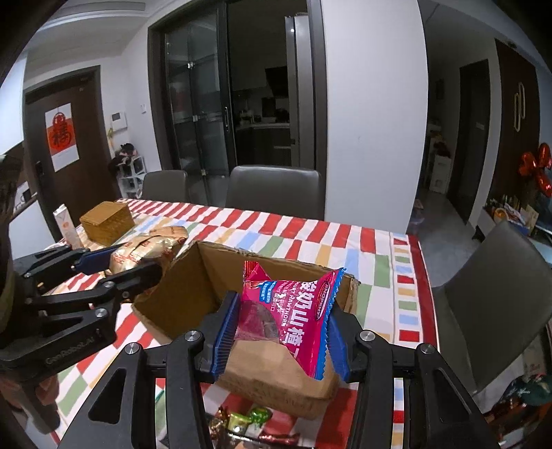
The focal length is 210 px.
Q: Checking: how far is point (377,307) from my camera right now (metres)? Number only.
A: 0.36
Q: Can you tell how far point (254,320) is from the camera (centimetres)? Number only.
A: 11
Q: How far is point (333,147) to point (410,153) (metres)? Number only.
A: 0.48
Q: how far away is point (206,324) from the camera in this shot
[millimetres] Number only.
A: 84
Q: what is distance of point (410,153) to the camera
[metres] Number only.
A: 1.01
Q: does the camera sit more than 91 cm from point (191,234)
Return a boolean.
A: False
